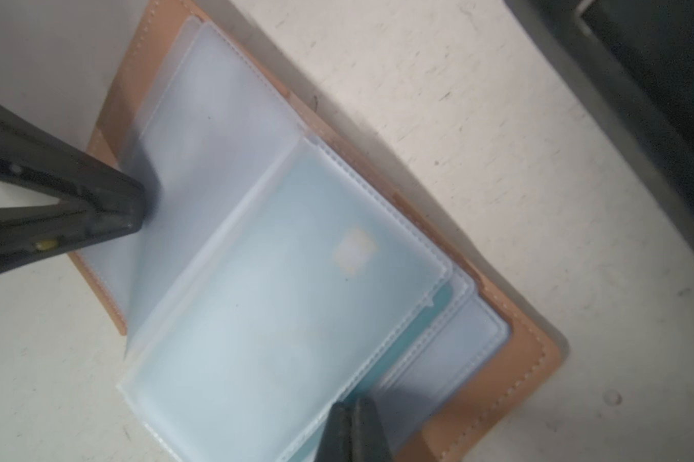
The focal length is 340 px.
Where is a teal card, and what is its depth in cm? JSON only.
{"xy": [284, 289], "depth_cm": 9.9}
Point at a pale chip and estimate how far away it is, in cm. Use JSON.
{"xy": [356, 250], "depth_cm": 9.3}
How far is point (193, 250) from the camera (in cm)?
11.0
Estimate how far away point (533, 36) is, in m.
0.086
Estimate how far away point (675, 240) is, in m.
0.080
